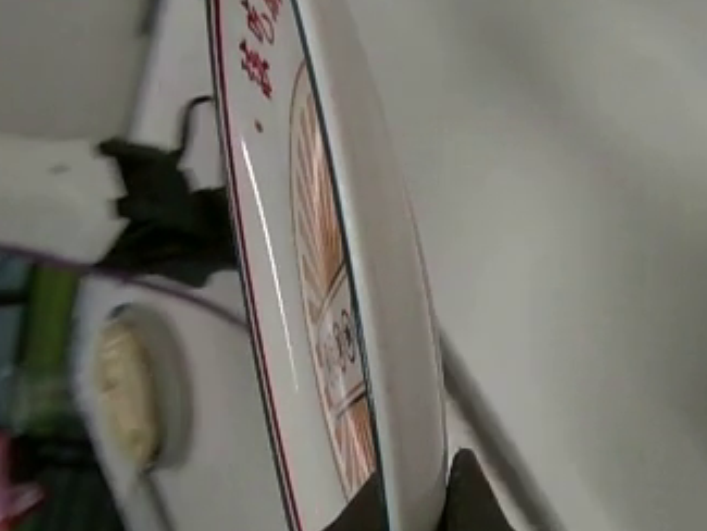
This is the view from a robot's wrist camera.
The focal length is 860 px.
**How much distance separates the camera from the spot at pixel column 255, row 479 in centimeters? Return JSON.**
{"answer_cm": 75.6}

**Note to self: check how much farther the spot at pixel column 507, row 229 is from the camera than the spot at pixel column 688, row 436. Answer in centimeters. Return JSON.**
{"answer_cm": 10.3}

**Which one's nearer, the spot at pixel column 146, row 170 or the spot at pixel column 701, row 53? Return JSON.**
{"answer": "spot at pixel column 701, row 53"}

